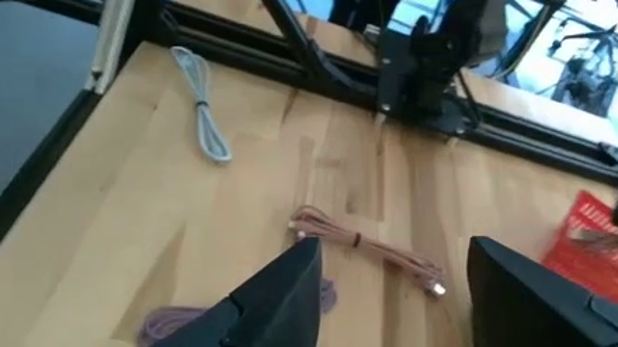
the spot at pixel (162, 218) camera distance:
43 cm
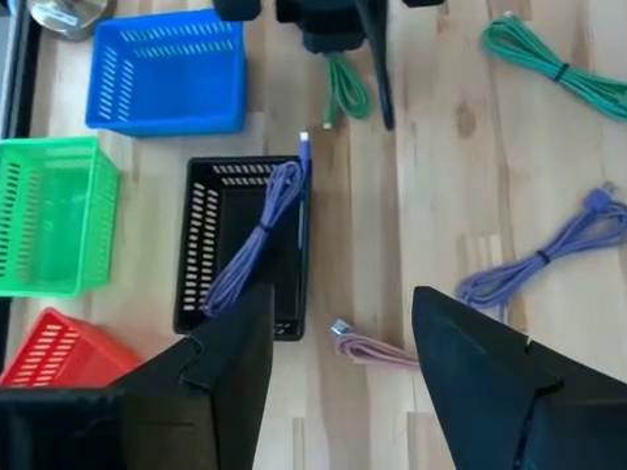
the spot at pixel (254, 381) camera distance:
8 cm
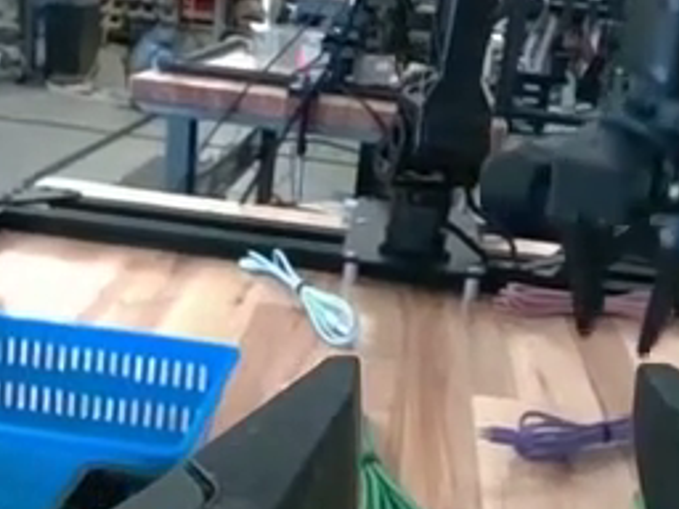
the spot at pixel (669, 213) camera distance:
42 cm
